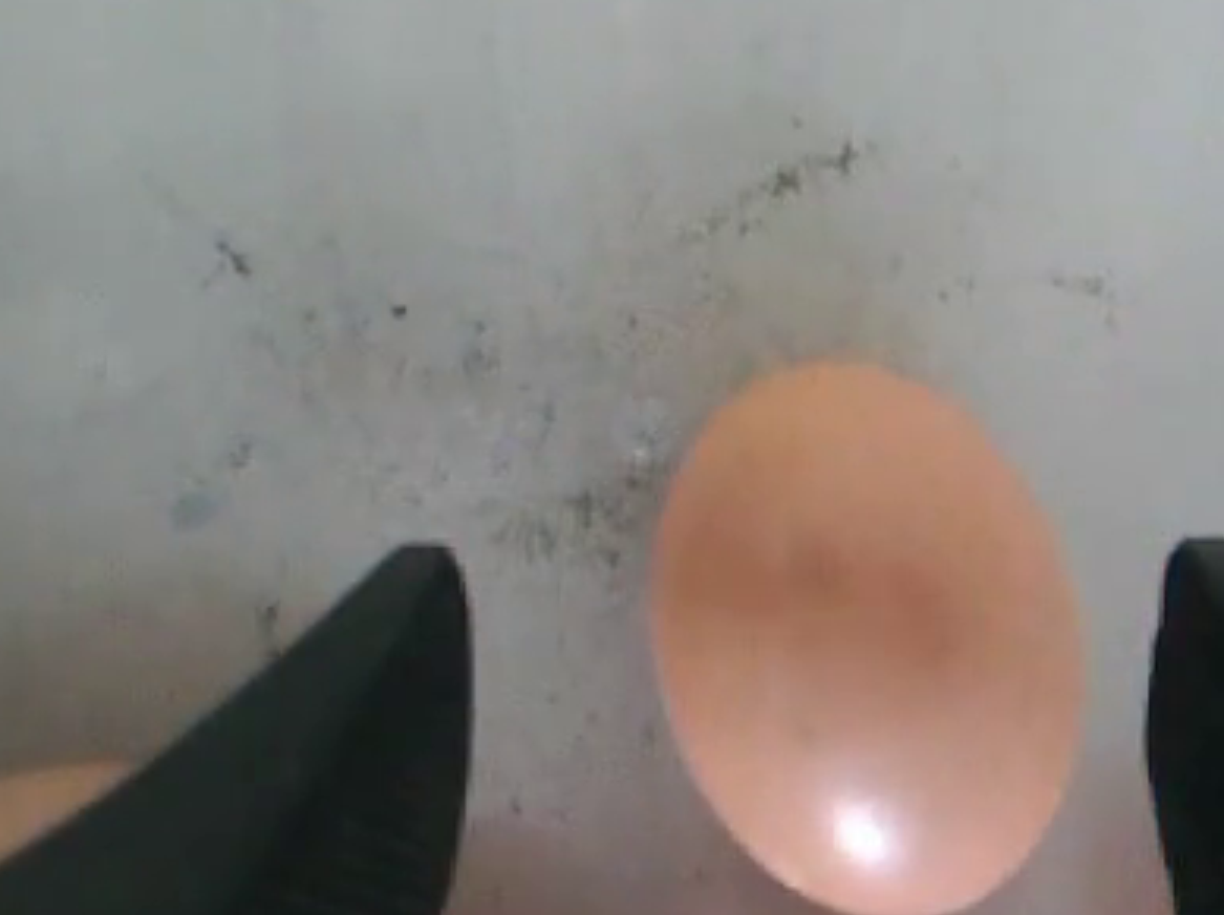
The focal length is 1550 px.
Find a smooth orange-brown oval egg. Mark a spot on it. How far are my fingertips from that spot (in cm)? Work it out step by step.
Where the fingertips would meet: pixel (822, 652), depth: about 12.0 cm
Smooth orange-brown oval egg: pixel (866, 611), depth: about 14.0 cm
Ahead = object depth - fingertip depth = 14.0 - 12.0 = 2.0 cm
Right of the fingertips: about 0.4 cm
Down from the fingertips: about 0.2 cm
Total distance = sqrt(ahead^2 + right^2 + down^2) = sqrt(2.0^2 + 0.4^2 + 0.2^2) = 2.0 cm
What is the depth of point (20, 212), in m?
0.16
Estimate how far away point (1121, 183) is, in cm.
18.7
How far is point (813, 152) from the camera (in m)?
0.18
